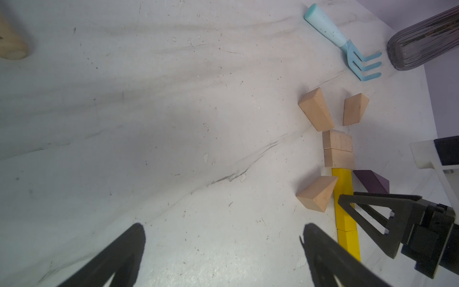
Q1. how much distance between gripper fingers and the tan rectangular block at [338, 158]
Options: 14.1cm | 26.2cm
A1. 26.2cm

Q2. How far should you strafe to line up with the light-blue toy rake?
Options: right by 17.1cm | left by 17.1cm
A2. right by 17.1cm

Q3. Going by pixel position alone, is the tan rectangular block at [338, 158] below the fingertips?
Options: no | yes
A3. no

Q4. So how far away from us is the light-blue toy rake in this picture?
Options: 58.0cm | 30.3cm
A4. 30.3cm

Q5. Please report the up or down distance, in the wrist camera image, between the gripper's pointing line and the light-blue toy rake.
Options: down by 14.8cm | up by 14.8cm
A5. up by 14.8cm

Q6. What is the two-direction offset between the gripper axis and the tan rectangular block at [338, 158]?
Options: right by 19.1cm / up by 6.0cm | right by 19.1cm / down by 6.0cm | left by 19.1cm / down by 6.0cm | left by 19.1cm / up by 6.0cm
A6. right by 19.1cm / down by 6.0cm

